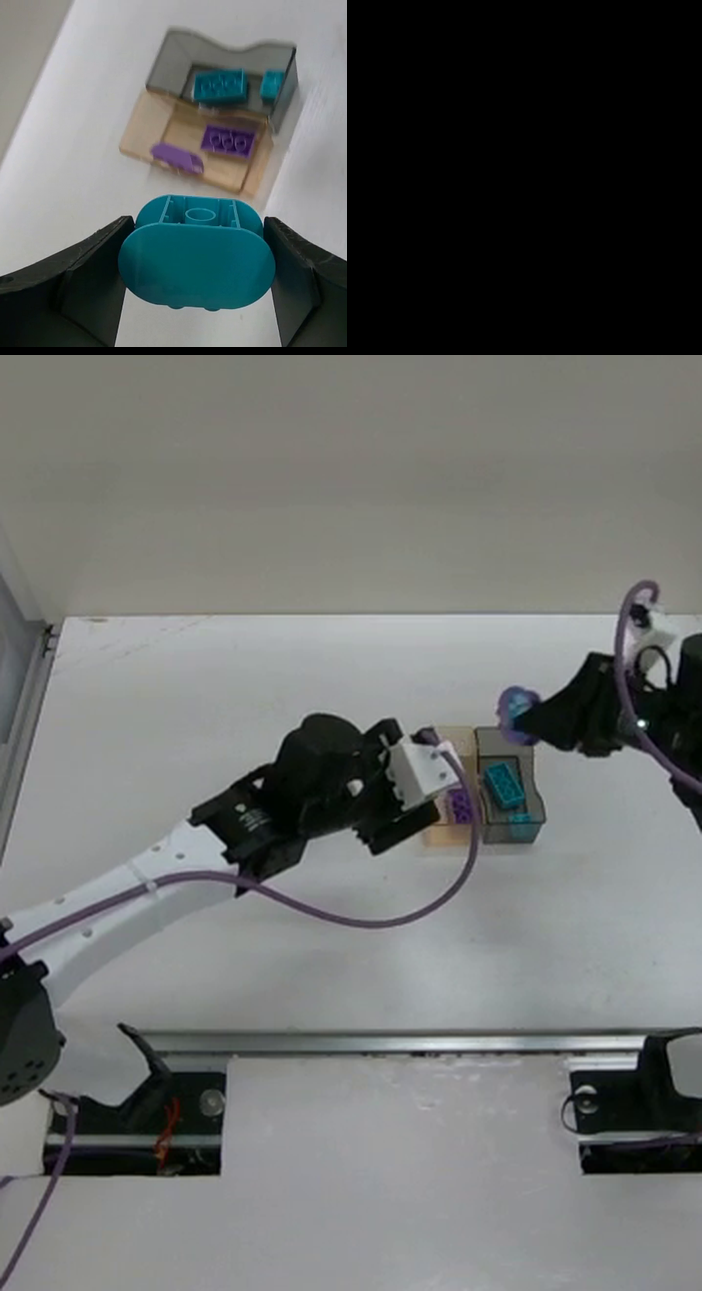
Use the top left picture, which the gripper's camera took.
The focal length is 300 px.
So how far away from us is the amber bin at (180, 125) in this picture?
40.6 centimetres
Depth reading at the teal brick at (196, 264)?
11.3 centimetres
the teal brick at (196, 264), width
5.8 centimetres
